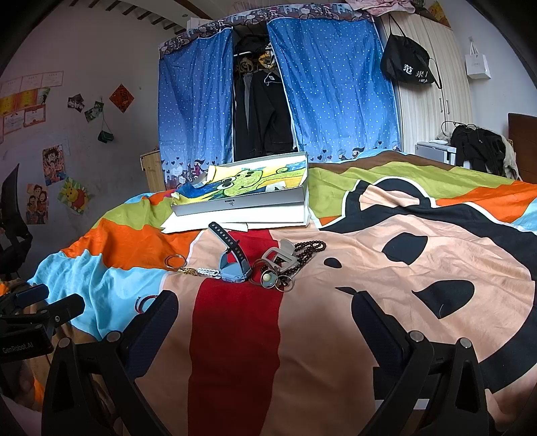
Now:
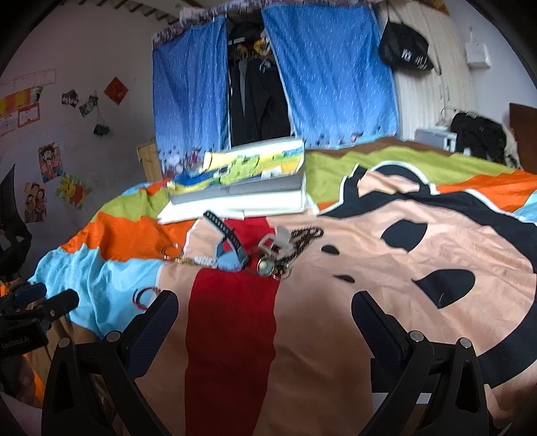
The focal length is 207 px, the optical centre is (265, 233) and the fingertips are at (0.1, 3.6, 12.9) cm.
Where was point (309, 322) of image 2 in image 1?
[313, 333]
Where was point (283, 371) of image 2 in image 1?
[287, 380]
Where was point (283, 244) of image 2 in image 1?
[286, 257]
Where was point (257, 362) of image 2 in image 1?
[261, 369]
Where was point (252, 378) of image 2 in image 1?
[256, 386]
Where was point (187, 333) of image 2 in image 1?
[190, 342]
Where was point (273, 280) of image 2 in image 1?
[276, 292]
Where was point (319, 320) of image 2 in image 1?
[322, 331]
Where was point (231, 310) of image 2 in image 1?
[235, 321]
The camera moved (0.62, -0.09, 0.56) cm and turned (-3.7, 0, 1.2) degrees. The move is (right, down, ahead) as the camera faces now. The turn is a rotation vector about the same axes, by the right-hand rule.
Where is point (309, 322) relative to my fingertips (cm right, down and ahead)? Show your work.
Match in image 1: (313, 333)
Lens distortion: too large to triangulate
Depth ~ 18.8 cm
Right of the camera ~ 4.4 cm
Down from the camera ~ 8.8 cm
From the fingertips = (right, down, depth) - fingertips = (4.4, 8.8, 18.8) - (0.1, 3.6, 12.9) = (4.3, 5.2, 5.9) cm
Between the fingers? no
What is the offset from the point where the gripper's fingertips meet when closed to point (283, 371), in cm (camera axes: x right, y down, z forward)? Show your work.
Match in image 1: (287, 380)
Lens distortion: too large to triangulate
Depth ~ 15.0 cm
Right of the camera ~ 1.6 cm
Down from the camera ~ 11.9 cm
From the fingertips = (right, down, depth) - fingertips = (1.6, 11.9, 15.0) - (0.1, 3.6, 12.9) = (1.5, 8.3, 2.1) cm
Between the fingers? no
